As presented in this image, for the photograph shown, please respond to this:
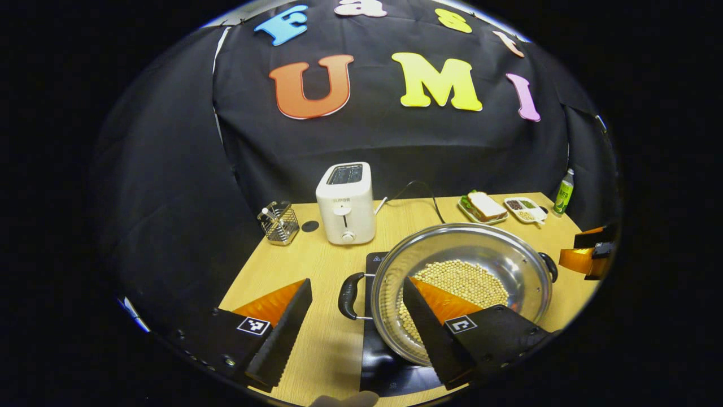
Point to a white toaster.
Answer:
[345, 202]

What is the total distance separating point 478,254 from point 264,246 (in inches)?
19.20

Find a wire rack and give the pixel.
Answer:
(278,223)

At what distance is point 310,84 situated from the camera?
0.455m

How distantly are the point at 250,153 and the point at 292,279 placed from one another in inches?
20.69

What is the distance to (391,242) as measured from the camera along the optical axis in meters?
0.415

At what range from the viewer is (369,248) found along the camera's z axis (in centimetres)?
40.1

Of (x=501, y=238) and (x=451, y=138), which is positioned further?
(x=451, y=138)

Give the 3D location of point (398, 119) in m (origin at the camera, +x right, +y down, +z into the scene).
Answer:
(0.126, -0.323, 0.525)

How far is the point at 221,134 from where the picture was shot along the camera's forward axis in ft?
1.611

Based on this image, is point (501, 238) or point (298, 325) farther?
point (501, 238)

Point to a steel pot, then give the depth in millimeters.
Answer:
[510,255], 214 millimeters

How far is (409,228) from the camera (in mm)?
454

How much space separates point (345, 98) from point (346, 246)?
510 millimetres

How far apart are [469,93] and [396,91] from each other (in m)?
0.290

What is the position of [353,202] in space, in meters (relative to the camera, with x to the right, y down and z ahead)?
(-0.013, -0.009, 0.346)

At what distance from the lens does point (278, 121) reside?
508mm

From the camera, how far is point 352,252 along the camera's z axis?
15.51 inches

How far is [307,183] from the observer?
62.6 cm

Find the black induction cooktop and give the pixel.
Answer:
(377, 356)

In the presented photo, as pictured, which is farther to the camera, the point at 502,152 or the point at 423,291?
the point at 502,152
